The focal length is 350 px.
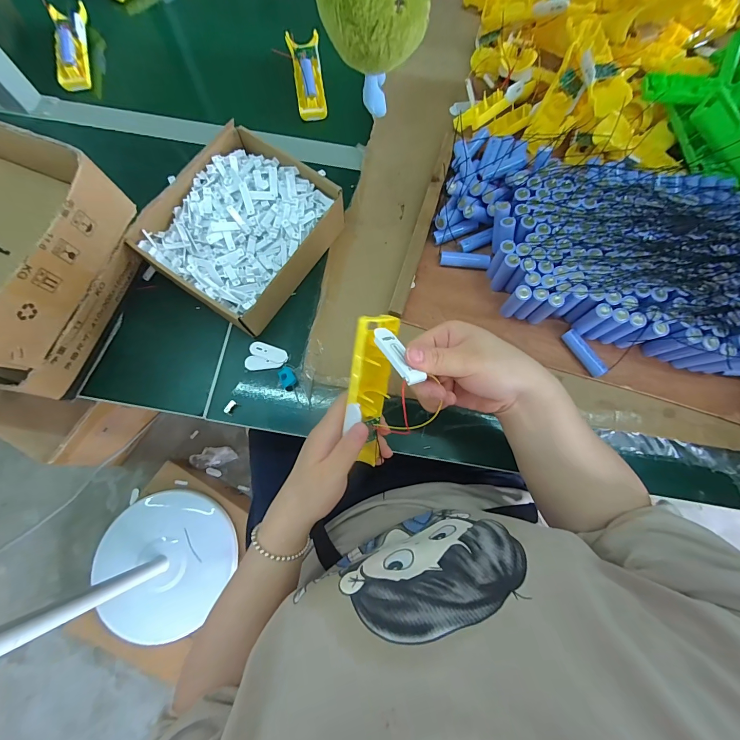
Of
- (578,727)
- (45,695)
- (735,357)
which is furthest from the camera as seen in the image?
(45,695)

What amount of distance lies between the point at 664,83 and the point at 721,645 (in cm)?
64.9

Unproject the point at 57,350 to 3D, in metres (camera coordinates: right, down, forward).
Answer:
(-0.326, -0.021, 0.364)

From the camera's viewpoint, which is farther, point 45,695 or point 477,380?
point 45,695

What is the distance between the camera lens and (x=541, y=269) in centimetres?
40.7

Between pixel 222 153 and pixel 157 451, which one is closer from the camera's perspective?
pixel 222 153

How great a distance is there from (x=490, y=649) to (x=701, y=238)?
0.494 metres

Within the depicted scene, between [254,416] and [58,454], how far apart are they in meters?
0.762

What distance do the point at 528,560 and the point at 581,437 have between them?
0.130m

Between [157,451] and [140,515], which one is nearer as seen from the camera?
[140,515]

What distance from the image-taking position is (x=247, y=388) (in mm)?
437

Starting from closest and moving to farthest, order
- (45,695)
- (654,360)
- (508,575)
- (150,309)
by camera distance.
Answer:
(508,575), (654,360), (150,309), (45,695)

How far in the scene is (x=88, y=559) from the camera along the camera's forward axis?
39.47 inches

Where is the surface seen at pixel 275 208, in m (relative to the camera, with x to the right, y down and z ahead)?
(-0.118, -0.202, 0.435)

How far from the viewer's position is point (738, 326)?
384 millimetres

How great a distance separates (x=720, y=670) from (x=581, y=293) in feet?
1.091

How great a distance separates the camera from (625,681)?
0.176 metres

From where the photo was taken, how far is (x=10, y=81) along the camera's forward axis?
1.621ft

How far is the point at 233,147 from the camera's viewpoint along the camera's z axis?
18.12 inches

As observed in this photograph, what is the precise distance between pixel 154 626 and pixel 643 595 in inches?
44.75

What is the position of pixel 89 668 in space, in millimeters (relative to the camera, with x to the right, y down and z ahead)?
(-780, 828, 970)

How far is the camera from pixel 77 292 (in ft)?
1.189

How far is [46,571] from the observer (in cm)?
103.1
